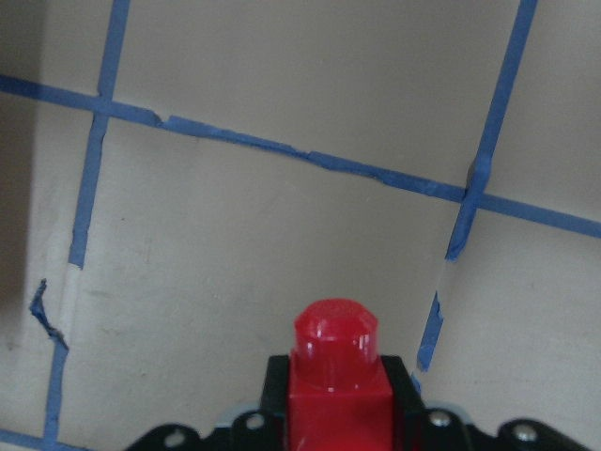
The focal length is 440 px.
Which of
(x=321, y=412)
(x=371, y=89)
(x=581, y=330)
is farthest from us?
(x=581, y=330)

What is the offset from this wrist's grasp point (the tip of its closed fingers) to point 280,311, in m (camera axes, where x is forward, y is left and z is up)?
(0.128, 0.026, 0.001)

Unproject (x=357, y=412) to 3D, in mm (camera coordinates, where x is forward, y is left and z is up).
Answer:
(126, -16, -54)

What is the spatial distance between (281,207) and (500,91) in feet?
0.497

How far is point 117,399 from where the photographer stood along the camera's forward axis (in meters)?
0.299

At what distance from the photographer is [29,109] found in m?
0.269

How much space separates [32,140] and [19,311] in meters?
0.114

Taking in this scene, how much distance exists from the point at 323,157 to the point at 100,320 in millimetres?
183

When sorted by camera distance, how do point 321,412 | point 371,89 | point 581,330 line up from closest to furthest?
point 321,412 < point 371,89 < point 581,330

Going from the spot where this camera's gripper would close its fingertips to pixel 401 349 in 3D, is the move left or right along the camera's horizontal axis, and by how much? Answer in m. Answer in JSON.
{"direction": "right", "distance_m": 0.054}

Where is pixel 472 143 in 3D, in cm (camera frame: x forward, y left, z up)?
(27.0, -10.5, 5.1)

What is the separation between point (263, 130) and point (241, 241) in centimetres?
7.1

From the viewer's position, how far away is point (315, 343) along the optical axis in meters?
0.131

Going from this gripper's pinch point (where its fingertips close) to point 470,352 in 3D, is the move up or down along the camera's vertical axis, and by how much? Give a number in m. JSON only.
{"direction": "down", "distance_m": 0.027}

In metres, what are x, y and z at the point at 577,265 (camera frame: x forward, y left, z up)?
(0.282, -0.178, -0.026)

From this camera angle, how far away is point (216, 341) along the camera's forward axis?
0.292 metres

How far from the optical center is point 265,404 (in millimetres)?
123

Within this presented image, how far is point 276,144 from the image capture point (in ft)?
0.891

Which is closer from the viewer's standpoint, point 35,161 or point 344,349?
point 344,349

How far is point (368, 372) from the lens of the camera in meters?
0.133

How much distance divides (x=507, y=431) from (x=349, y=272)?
7.13 inches

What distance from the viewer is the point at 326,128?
0.270 m

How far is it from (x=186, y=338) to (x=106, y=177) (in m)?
0.117

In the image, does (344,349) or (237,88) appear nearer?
(344,349)

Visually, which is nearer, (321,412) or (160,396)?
(321,412)

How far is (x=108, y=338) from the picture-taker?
0.292m

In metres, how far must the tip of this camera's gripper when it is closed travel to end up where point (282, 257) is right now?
0.130
